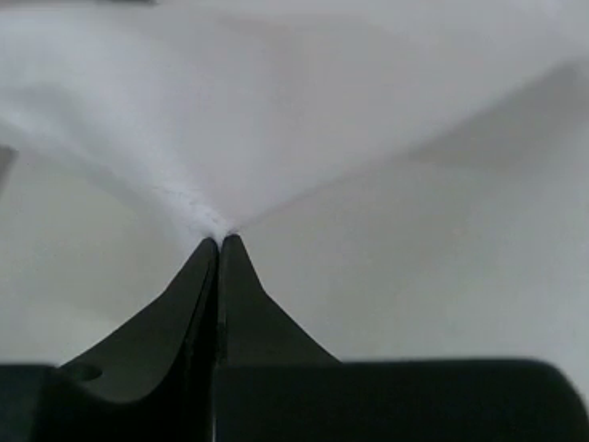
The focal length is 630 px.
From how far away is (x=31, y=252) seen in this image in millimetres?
716

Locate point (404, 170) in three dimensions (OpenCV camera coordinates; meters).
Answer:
(0.089, -0.042, 0.522)

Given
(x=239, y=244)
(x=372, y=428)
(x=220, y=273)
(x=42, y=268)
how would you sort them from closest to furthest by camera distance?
(x=372, y=428)
(x=220, y=273)
(x=239, y=244)
(x=42, y=268)

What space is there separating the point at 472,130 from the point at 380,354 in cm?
18.8

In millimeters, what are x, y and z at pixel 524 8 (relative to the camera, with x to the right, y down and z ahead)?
(190, -176, 524)

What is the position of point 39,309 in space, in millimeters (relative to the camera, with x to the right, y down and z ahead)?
(-277, 97, 671)

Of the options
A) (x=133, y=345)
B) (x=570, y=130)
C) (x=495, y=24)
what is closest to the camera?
(x=133, y=345)

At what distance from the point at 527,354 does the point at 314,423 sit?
429mm

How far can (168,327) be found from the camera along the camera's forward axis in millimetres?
92

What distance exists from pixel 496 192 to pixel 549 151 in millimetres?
48

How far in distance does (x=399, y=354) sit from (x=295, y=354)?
1.309ft

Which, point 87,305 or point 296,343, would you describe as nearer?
point 296,343

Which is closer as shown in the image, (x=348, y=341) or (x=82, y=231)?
(x=348, y=341)

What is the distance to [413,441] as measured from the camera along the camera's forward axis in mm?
33

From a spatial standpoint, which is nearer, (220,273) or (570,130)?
(220,273)

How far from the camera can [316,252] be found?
1.746ft

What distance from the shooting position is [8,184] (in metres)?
0.794

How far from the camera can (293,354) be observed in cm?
8.3

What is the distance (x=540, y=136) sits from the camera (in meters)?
0.478

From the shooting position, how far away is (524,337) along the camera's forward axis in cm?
43.3

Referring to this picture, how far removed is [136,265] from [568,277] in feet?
1.275

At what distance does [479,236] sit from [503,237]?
17 millimetres

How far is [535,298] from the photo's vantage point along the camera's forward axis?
43.8cm
